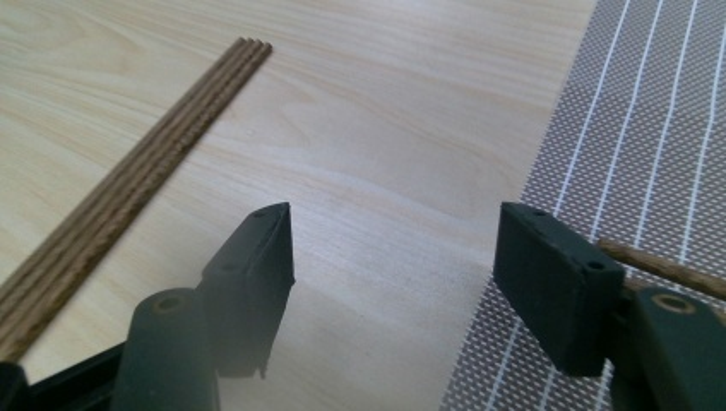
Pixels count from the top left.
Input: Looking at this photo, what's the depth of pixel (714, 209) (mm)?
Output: 121mm
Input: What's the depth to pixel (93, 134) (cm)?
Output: 18.0cm
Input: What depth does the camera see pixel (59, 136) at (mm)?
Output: 183mm
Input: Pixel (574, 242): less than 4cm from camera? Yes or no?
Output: No
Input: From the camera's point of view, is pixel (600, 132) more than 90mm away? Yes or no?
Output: Yes
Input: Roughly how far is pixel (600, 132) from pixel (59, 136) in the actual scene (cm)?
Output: 24.5cm
